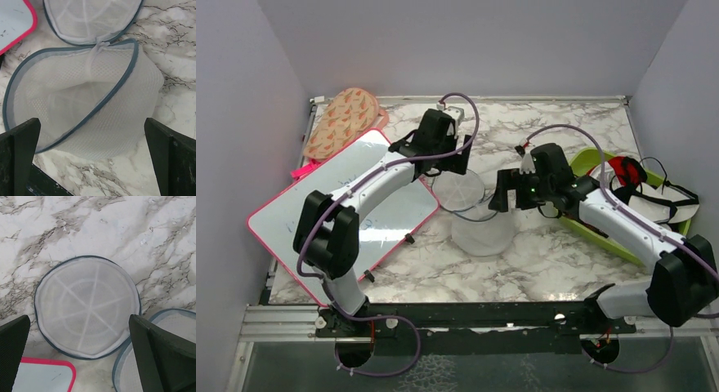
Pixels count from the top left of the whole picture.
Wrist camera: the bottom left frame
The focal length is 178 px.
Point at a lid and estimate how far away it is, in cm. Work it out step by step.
Pixel: (86, 306)
Edges: (56, 349), (115, 263)
Size in pixels = sqrt((115 - 56)**2 + (349 - 263)**2) = 104 px
Actual size ~ 16.4 cm
Distance from the camera = focal length * actual size / size in pixels = 178 * 16.4 / 104 = 28.1 cm
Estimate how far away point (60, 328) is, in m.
0.28
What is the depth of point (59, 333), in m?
0.28
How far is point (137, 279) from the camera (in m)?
0.29
